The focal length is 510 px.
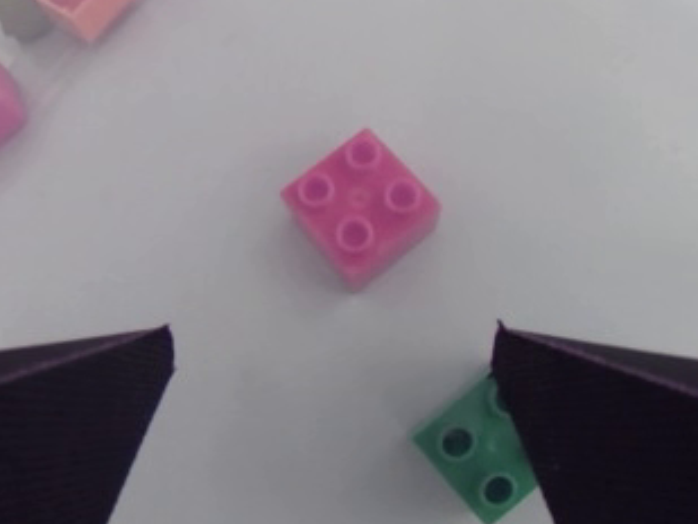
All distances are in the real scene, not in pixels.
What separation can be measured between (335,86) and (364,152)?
42 mm

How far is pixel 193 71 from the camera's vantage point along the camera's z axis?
0.173 meters

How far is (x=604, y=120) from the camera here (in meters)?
0.156

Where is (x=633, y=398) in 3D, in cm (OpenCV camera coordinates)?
(4.0, 2.0, 6.2)

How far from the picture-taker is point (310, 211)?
13.4cm

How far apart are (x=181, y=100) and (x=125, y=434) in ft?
0.415

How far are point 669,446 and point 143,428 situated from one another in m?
0.088

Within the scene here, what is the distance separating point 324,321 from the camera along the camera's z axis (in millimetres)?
147

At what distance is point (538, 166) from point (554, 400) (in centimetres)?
9.1

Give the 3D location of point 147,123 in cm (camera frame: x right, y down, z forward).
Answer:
(-7.2, -4.9, 16.9)

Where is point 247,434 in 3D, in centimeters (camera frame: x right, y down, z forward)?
(-2.9, 5.0, 14.0)

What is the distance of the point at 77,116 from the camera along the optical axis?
17.3cm

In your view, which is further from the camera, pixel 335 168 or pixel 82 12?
pixel 82 12

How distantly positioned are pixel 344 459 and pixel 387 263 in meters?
0.057

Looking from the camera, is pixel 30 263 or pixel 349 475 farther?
pixel 30 263

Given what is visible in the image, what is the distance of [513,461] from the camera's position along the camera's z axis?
115 millimetres

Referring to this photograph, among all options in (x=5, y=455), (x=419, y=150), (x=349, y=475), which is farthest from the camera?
(x=419, y=150)

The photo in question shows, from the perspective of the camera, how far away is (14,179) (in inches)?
6.61

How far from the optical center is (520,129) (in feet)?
0.517

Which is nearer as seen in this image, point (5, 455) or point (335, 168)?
point (5, 455)

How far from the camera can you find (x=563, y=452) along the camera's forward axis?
8.0 centimetres

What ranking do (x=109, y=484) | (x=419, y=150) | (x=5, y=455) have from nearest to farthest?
(x=5, y=455) → (x=109, y=484) → (x=419, y=150)

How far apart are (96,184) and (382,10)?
123mm
